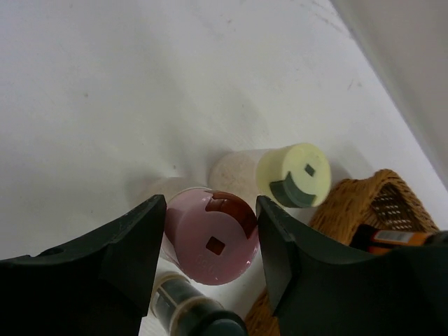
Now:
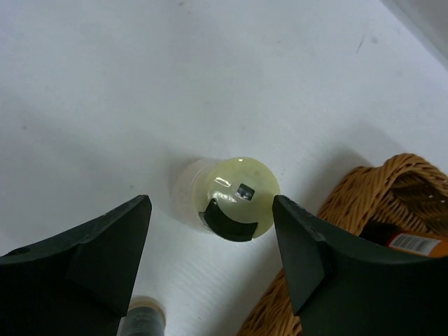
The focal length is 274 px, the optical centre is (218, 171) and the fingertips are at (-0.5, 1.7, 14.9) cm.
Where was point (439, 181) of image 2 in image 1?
[406, 193]
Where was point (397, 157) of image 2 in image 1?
[382, 171]
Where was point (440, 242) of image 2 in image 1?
[413, 234]
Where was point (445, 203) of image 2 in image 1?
[410, 212]
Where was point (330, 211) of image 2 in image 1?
[328, 210]
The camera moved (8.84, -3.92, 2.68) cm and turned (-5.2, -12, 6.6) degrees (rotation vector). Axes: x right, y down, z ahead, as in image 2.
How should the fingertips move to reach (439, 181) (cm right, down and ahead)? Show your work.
Same point in image 1: (406, 193)
Lens distortion: small
Without the rotation = (406, 193) rotated by (5.2, 12, -6.6) degrees = (506, 140)
Shift in x = 506 - 439 = 67 px
Pixels from centre = 506 - 218 = 288 px
Depth = (focal length * move right - pixels from centre * move ahead) / shift = (274 * 8.84 - 288 * 2.68) / 67 = (2422.16 - 771.84) / 67 = 1650.32 / 67 = 24.6 cm
Right of the camera ~ 20.1 cm
Down from the camera ~ 0.9 cm
Offset = (right, down, depth) - fingertips = (20.1, 0.9, 24.6) - (-0.5, 1.7, 14.9) = (20.6, -0.8, 9.7) cm
If I closed now, would that point be between the fingertips? no
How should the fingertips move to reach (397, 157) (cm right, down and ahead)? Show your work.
Same point in image 1: (382, 171)
Lens distortion: small
Without the rotation = (382, 171) rotated by (5.2, 12, -6.6) degrees = (471, 118)
Shift in x = 471 - 397 = 74 px
Pixels from centre = 471 - 218 = 253 px
Depth = (focal length * move right - pixels from centre * move ahead) / shift = (274 * 8.84 - 253 * 2.68) / 74 = (2422.16 - 678.04) / 74 = 1744.12 / 74 = 23.6 cm
Right of the camera = (x - centre x) * depth / focal length = (397 - 218) * 23.6 / 274 = 15.4 cm
Down from the camera = (y - centre y) * depth / focal length = (157 - 171) * 23.6 / 274 = -1.2 cm
Offset = (right, down, depth) - fingertips = (15.4, -1.2, 23.6) - (-0.5, 1.7, 14.9) = (15.9, -2.9, 8.7) cm
If I closed now, would that point be between the fingertips? no
